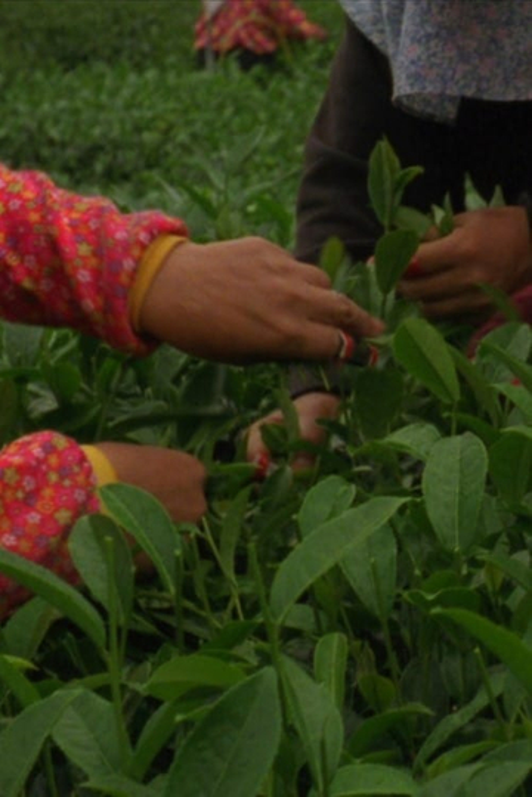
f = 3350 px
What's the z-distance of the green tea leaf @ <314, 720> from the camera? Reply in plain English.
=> The camera sees the green tea leaf @ <314, 720> at a depth of 1.69 metres.
